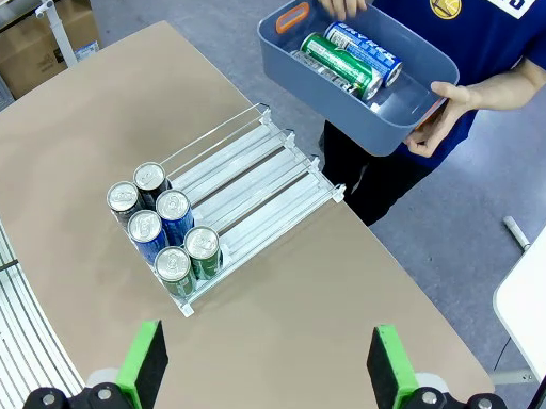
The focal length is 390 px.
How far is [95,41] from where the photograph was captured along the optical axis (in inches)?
71.73

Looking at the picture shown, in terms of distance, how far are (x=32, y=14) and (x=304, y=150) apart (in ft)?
5.492

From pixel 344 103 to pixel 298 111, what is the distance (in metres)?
1.470

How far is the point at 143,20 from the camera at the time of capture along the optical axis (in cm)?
212.3

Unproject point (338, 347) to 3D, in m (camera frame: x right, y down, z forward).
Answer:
(0.116, 0.249, 0.632)

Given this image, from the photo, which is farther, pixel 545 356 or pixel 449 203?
pixel 449 203

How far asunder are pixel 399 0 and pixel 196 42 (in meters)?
1.687

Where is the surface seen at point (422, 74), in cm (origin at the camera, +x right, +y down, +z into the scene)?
(25.2, -22.2, 58.8)

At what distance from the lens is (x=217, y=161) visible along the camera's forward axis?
755 mm

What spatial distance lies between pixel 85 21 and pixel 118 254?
1625 mm

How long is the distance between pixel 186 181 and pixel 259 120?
210 mm

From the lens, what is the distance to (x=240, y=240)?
0.690 metres

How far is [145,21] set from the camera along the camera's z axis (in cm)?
212.0

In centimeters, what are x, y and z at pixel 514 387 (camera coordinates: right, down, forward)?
(122.5, 89.3, 149.4)

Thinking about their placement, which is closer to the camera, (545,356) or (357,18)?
(357,18)

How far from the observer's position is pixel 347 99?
1.703 ft

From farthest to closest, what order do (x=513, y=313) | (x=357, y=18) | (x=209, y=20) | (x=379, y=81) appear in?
(x=209, y=20)
(x=513, y=313)
(x=357, y=18)
(x=379, y=81)

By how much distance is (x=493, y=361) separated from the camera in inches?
61.04

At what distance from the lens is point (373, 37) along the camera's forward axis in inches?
24.07

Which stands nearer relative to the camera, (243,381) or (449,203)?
(243,381)

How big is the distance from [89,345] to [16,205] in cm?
34.1

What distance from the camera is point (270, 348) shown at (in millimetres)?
620

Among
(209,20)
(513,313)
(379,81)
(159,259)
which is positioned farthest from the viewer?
(209,20)
